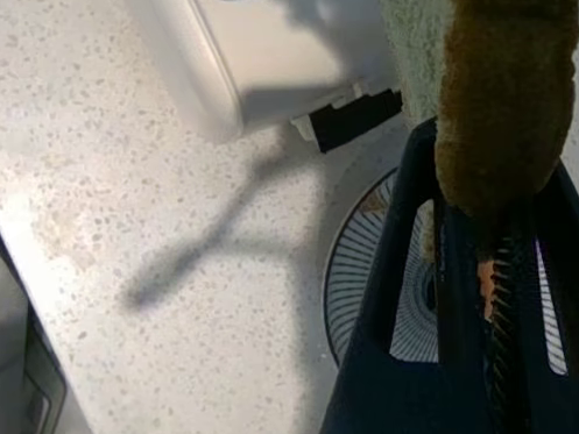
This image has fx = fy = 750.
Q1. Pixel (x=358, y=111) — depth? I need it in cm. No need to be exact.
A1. The depth is 30 centimeters.

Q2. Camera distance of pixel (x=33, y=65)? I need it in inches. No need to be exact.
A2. 17 inches or so.

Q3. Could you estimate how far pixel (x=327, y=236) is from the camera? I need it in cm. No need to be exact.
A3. Roughly 46 centimeters from the viewpoint.

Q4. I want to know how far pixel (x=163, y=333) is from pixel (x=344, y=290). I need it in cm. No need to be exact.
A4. Looks like 11 centimeters.

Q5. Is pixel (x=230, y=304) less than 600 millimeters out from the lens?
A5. yes

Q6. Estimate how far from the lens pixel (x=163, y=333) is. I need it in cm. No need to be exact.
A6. Looks like 45 centimeters.

